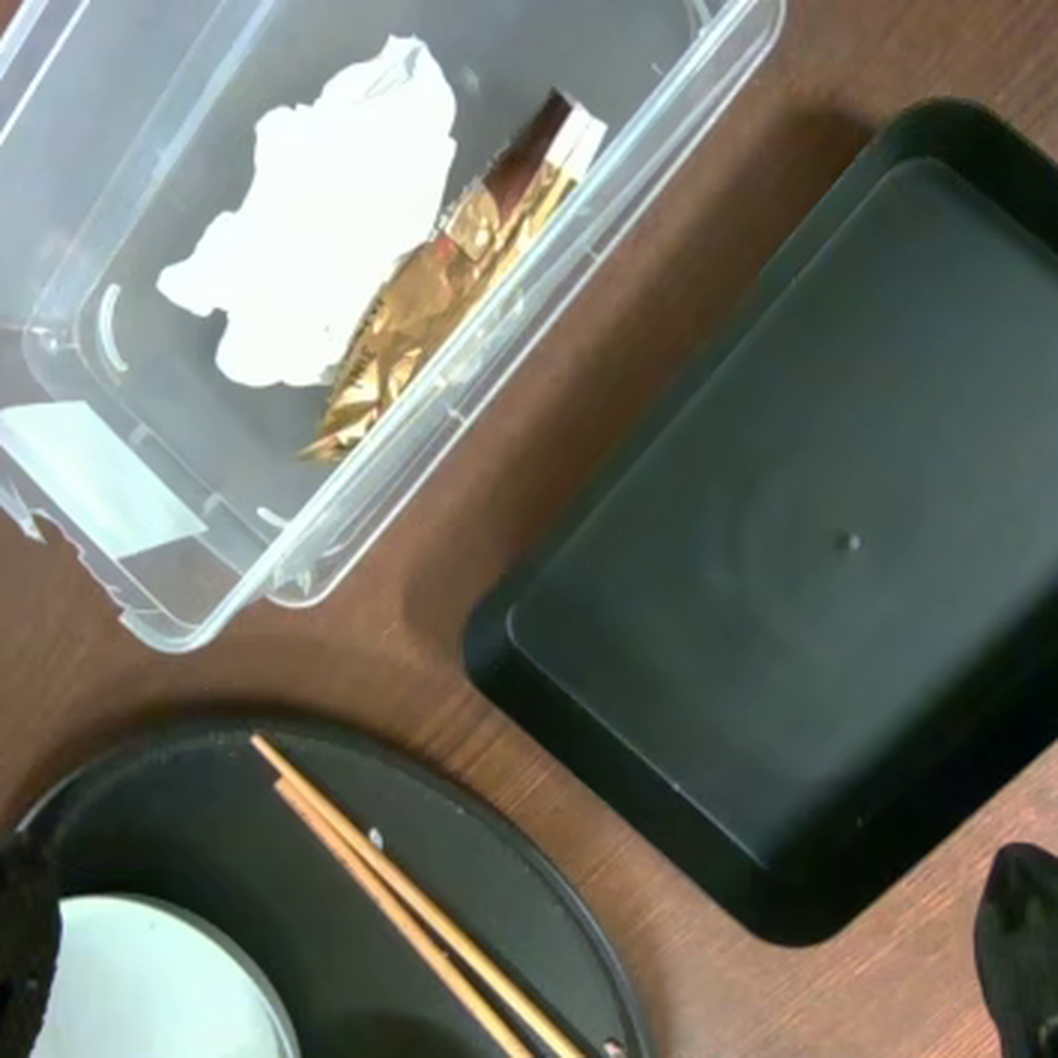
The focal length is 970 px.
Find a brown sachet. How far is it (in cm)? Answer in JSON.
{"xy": [449, 273], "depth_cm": 37.3}
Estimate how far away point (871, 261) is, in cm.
36.6
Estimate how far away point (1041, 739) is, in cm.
35.9
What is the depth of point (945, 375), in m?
0.366
